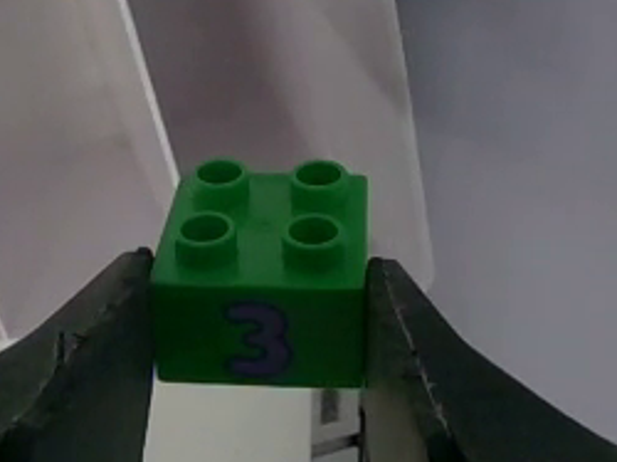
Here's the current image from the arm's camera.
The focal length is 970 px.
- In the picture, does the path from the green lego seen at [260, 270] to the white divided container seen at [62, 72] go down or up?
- up
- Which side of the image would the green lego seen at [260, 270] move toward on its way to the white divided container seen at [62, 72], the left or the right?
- left
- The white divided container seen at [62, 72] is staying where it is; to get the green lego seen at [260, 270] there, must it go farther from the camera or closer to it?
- farther
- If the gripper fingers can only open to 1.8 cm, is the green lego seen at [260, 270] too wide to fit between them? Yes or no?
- yes
